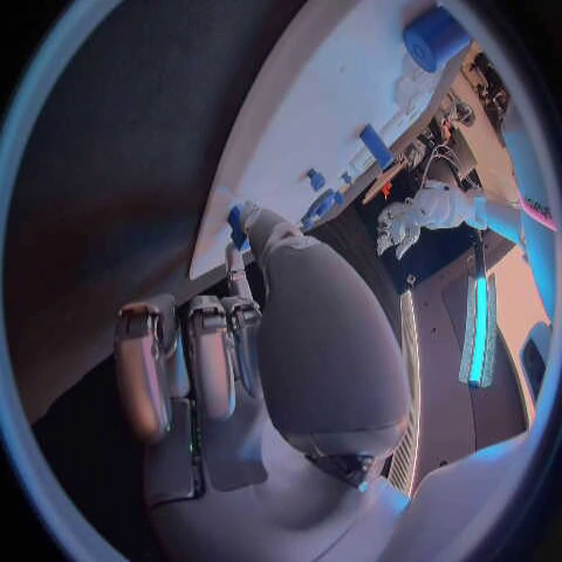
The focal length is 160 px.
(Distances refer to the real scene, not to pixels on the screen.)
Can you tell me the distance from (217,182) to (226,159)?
15mm

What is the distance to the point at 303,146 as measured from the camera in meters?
0.093

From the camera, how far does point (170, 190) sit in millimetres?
77

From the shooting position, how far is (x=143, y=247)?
9.1 centimetres

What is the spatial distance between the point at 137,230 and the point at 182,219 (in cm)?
3.4

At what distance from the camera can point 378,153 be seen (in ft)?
0.379

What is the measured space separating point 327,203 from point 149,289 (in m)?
0.291

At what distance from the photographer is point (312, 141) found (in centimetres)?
9.1

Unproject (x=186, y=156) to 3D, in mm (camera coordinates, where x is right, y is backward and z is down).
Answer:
(-49, -68, -55)

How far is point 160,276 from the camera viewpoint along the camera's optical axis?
134mm

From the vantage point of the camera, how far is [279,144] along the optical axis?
0.078m

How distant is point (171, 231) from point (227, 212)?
0.156 ft

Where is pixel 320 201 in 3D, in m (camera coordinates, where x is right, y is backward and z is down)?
(0.078, -0.263, -0.113)

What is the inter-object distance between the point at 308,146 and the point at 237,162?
53mm

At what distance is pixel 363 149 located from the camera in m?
0.189

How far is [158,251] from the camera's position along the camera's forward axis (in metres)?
0.107

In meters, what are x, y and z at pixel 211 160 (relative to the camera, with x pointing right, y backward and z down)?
(-0.041, -0.082, -0.060)
